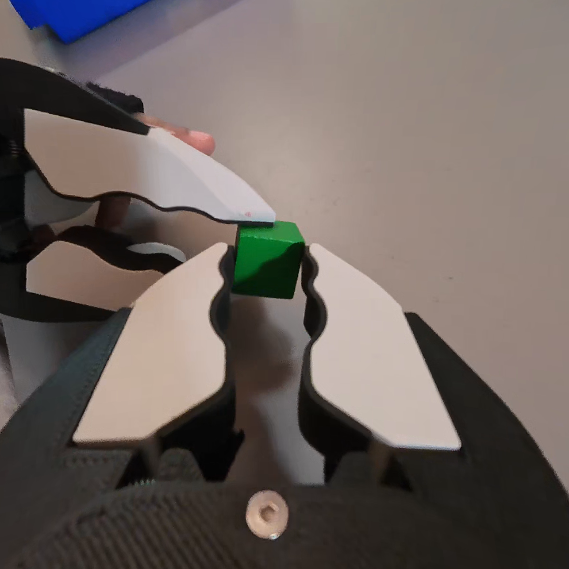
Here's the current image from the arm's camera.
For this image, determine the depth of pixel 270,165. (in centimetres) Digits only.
23.9
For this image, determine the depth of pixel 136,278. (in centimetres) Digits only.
13.9
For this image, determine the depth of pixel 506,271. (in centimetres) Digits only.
18.3
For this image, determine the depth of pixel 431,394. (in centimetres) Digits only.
7.6
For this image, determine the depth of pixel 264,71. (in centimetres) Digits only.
28.2
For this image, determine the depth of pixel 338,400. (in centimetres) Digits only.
7.3
